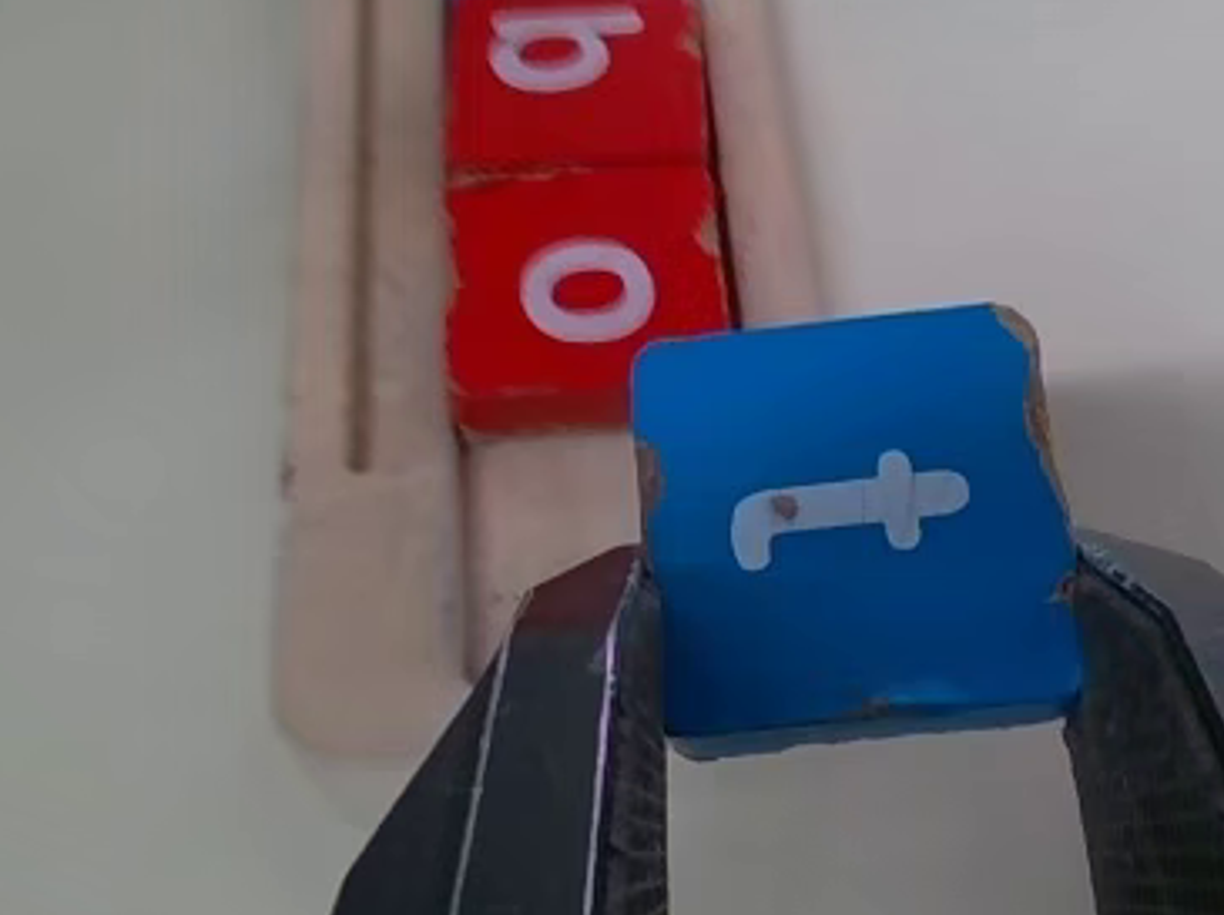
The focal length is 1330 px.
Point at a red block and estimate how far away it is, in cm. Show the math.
Location: (578, 266)
Edges: (451, 308), (725, 288)
Apparent size = sqrt((725 - 451)**2 + (308 - 288)**2) = 275 px
Actual size ~ 3.1 cm
Distance = focal length * actual size / apparent size = 1330 * 3.1 / 275 = 15.0 cm
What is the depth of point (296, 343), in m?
0.152
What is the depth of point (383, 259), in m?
0.157
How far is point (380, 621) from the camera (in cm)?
13.4
